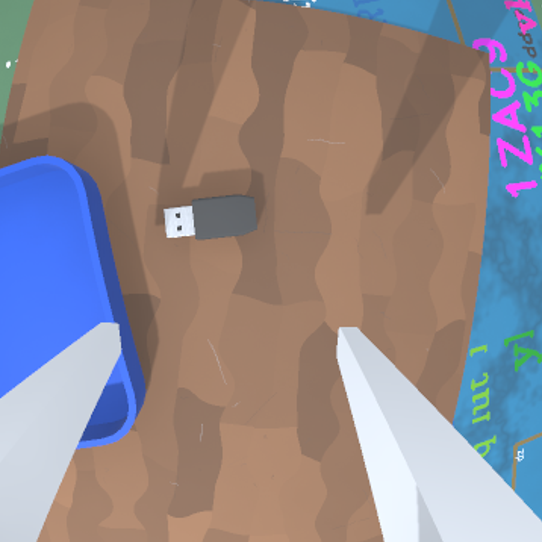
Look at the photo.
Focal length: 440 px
If the end effector travels 2 cm straight along where it's pointed, does it stop short of the plug? Return JSON.

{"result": true}

What is the Euclidean distance from the gripper fingertips to the tray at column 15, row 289? [cm] Return JSON.

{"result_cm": 10.5}

Relative to where the hand is now, is the surface at column 308, row 507 left or right? Return JSON.

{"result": "right"}

How far would my fingertips travel in a straight line to get to the surface at column 241, row 105? [cm] Return JSON.

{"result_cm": 10.2}

What's the left-right and up-down distance between where the gripper is pointing and the plug? [cm] Return JSON. Positive means right and up.

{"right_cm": -0.7, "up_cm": 3.4}

How far should the fingers shift up or down, in the wrist frame, to be in line with the surface at column 308, row 507? [cm] Return JSON. Use signs: + is up.

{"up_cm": -10.6}

What's the remaining forward stroke to the surface at column 308, row 507? [cm] Return JSON.

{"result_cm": 1.8}

